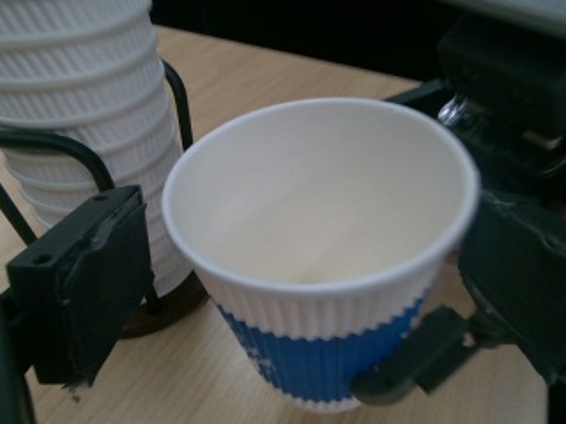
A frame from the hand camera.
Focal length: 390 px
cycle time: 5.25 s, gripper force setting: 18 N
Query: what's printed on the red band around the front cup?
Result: The band is blue, not red
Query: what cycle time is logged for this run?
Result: The logged cycle time is 5.25 s.
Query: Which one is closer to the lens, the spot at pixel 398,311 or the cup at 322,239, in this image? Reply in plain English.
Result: The spot at pixel 398,311.
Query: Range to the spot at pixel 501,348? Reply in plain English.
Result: That's 0.222 meters.
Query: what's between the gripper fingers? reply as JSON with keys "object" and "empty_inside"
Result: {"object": "white paper cup with a blue band", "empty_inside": true}
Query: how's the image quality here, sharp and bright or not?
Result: It's dim and a bit soft, with slight blur and noise.
